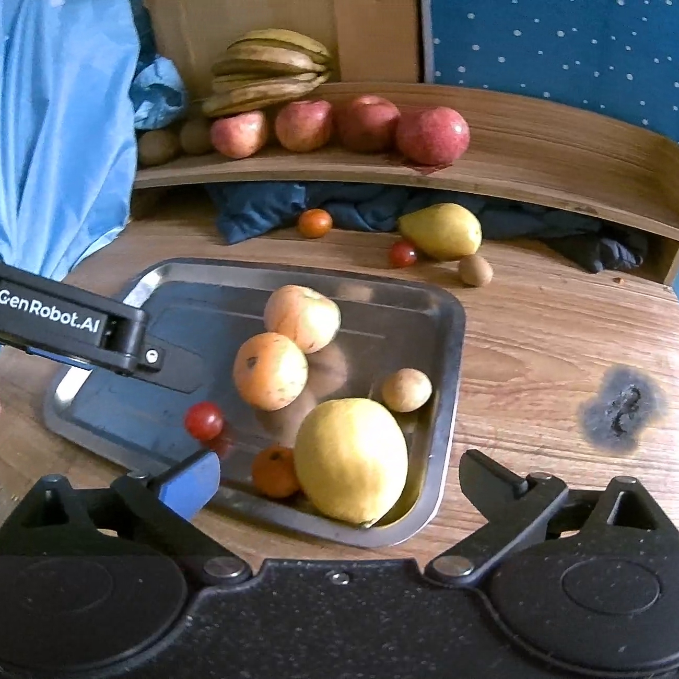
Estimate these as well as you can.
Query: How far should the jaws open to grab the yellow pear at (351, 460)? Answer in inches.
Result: Close to 2.2 inches.
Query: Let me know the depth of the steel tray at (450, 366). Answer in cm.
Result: The steel tray at (450, 366) sits about 24.6 centimeters away.
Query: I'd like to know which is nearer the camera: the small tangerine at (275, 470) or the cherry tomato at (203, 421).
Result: The nearer one is the small tangerine.
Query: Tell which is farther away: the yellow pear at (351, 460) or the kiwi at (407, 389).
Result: That's the kiwi.
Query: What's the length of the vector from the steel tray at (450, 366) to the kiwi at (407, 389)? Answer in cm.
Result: The distance is about 4.0 centimeters.
